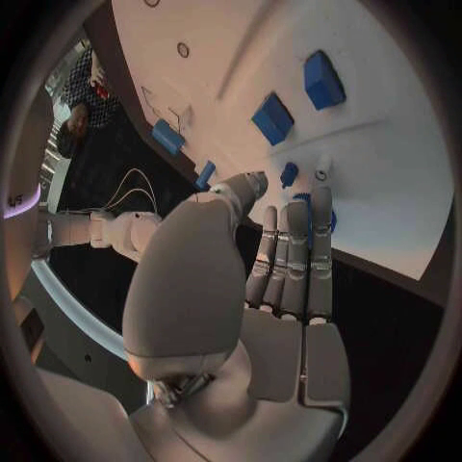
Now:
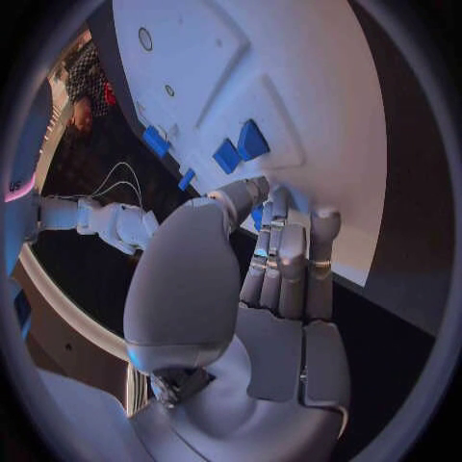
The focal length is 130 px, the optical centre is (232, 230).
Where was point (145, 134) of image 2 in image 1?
[154, 131]
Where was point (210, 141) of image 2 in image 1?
[239, 113]
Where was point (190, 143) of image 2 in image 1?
[208, 127]
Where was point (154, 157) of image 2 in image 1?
[167, 161]
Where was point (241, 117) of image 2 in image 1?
[297, 57]
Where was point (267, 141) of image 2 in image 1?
[338, 91]
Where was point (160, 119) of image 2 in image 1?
[170, 102]
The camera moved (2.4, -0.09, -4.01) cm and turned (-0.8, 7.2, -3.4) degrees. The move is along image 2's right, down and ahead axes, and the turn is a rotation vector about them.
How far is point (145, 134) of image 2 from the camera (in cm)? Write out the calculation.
In image 1: (154, 131)
Lens distortion: too large to triangulate
Depth by eye ≈ 20.8 cm
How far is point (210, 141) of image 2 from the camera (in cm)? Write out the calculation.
In image 1: (239, 113)
Lens distortion: too large to triangulate
Depth by eye ≈ 13.4 cm
